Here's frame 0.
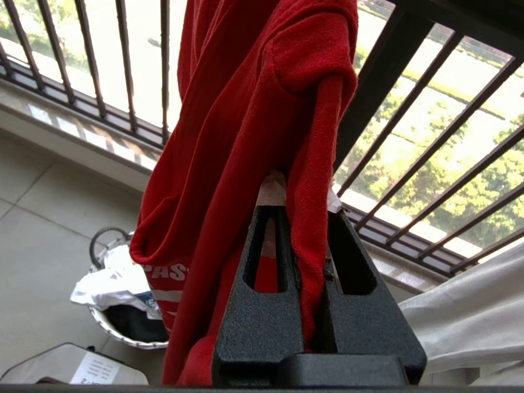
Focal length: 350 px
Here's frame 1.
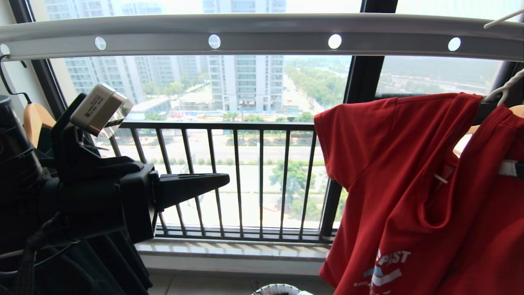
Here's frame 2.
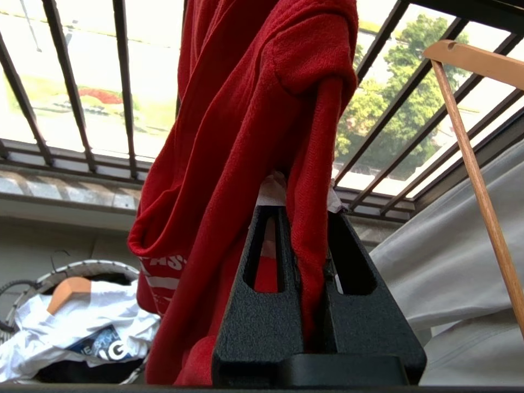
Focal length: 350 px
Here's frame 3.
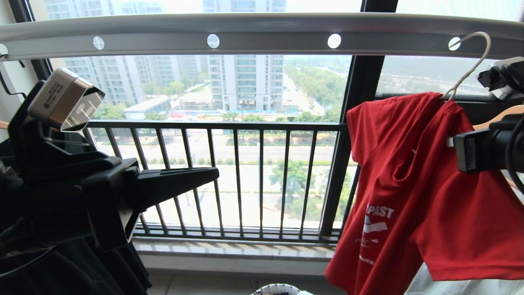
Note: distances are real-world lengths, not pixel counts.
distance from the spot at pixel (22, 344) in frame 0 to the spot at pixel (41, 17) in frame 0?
Roughly 40.6 inches.

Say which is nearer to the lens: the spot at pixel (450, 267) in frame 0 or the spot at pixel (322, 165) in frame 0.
The spot at pixel (322, 165) in frame 0.

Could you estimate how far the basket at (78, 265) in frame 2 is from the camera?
Roughly 36.6 inches.

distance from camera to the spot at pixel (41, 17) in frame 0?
Roughly 43.5 inches.

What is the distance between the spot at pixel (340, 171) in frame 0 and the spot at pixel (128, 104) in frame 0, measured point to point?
Roughly 30.1 inches.

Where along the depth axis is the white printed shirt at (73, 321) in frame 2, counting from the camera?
Roughly 34.2 inches.

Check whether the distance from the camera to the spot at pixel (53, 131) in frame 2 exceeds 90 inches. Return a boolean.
False

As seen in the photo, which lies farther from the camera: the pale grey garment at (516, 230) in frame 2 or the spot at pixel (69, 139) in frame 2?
The spot at pixel (69, 139) in frame 2.

